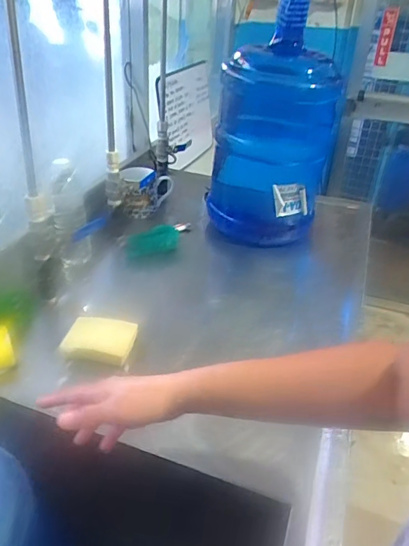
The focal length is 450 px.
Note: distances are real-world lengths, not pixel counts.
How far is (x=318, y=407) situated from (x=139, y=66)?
3.336 ft

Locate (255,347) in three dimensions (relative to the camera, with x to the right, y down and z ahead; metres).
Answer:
(0.087, 0.125, 0.767)

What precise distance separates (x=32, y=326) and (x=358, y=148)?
7.482 ft

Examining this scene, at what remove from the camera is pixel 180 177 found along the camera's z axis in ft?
4.156

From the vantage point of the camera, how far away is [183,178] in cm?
127.6

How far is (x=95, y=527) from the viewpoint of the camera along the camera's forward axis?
2.519ft

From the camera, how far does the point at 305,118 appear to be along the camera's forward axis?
90.0 centimetres

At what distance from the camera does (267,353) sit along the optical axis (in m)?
0.765

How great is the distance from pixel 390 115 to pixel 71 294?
1.480 meters

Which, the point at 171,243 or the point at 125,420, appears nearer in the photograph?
the point at 125,420

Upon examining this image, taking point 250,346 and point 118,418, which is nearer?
point 118,418

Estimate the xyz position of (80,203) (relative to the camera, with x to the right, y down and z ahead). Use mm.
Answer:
(-238, -133, 873)

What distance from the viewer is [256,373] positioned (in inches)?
17.68

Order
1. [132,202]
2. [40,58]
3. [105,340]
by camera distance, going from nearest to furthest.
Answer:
[105,340] < [40,58] < [132,202]

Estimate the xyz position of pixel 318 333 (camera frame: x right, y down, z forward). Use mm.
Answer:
(199, 105, 796)

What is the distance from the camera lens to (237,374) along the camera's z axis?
449 millimetres

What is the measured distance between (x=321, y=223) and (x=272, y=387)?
761 mm

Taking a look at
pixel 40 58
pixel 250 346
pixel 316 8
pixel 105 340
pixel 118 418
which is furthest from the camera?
pixel 316 8

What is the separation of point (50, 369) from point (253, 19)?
63.78 inches

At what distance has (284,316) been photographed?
0.826 meters

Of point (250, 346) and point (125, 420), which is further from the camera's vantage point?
point (250, 346)

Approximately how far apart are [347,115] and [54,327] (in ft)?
5.240

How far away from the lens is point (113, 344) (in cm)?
69.0
